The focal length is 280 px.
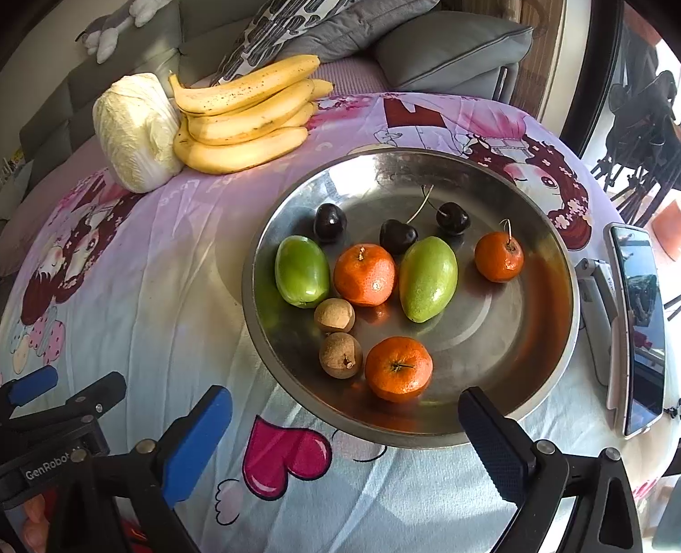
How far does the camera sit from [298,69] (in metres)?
0.259

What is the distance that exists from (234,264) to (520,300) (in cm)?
22.7

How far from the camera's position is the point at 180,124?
0.285m

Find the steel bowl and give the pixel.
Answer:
[559, 277]

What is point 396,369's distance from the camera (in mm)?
135

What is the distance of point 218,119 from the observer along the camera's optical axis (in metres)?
0.265

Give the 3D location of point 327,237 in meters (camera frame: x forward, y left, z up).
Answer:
(0.214, 0.010, 0.030)

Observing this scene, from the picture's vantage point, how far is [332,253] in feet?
0.705

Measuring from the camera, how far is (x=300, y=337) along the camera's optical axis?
0.173m

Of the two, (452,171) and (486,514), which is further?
(452,171)

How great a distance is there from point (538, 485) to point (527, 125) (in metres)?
0.475

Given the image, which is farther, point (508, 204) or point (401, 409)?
point (508, 204)

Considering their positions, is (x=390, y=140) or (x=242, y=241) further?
(x=390, y=140)

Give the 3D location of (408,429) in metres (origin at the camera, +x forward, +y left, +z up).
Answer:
(0.119, -0.034, -0.075)

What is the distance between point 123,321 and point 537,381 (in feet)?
1.079

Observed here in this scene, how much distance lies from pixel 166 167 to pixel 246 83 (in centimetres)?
14.8

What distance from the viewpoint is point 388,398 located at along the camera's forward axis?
135 millimetres

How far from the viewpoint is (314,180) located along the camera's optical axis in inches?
8.79
